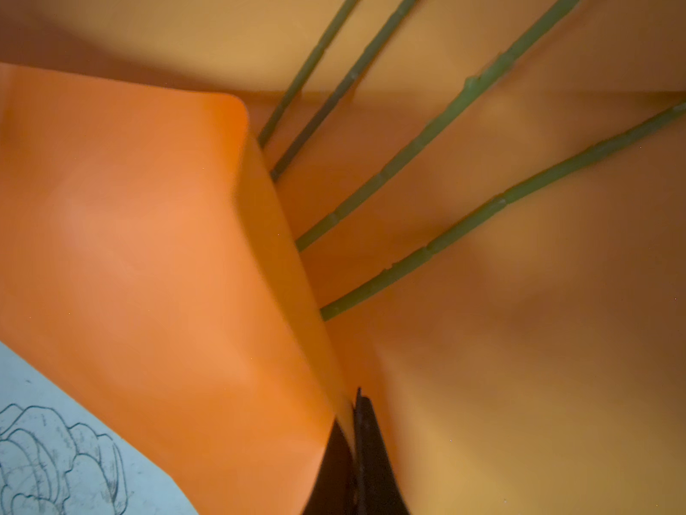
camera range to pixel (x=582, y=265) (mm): 117
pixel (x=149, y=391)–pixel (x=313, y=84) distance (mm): 142
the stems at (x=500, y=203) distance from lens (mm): 116
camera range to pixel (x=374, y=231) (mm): 121
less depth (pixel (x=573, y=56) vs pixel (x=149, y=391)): pixel (x=573, y=56)
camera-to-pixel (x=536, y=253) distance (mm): 118
